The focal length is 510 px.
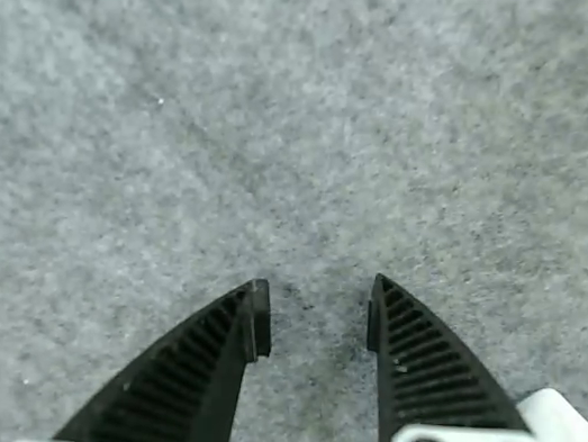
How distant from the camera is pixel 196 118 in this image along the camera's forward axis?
0.376 ft

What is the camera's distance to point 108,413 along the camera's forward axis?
0.272ft

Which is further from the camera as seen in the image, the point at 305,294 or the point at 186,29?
the point at 305,294

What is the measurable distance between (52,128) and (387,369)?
87 millimetres

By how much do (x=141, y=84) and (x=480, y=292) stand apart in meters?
0.098

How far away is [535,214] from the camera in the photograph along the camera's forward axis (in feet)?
0.424

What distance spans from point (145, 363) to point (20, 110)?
0.202 feet

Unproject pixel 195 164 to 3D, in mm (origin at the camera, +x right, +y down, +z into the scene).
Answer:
(-23, -13, 118)

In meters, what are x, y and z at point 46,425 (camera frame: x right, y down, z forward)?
(-0.064, 0.053, 0.133)

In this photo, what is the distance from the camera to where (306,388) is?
0.137 meters

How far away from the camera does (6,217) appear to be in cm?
11.7

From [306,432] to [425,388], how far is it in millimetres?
62

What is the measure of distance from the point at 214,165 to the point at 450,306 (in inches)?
2.78

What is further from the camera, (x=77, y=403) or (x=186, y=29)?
(x=77, y=403)

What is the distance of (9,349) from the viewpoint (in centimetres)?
12.6

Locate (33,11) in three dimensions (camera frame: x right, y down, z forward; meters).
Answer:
(-0.054, -0.043, 0.106)

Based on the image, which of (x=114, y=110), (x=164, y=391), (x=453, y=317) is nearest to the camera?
(x=164, y=391)

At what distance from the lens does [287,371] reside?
0.442 ft

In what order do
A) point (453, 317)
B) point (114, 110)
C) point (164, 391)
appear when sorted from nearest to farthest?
1. point (164, 391)
2. point (114, 110)
3. point (453, 317)

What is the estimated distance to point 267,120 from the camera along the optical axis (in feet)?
0.382

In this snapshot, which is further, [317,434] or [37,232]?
[317,434]

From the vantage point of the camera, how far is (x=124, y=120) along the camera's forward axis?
113mm

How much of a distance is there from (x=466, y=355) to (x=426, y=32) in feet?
0.229
